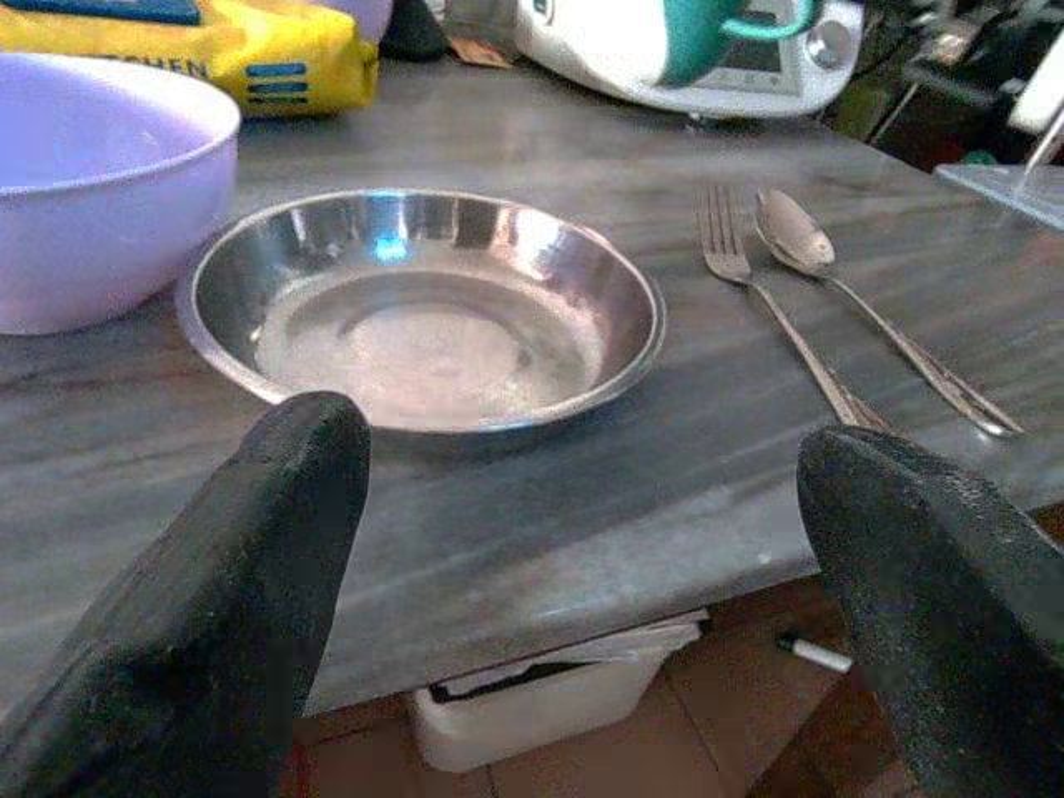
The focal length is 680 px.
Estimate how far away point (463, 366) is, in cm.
23.9
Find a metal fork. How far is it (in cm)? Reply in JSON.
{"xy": [719, 220], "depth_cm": 37.8}
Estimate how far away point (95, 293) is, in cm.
20.4
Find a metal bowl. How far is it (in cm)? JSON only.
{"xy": [459, 315], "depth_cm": 26.0}
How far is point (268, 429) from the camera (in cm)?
8.4
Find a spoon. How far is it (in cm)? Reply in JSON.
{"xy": [788, 231], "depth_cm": 35.1}
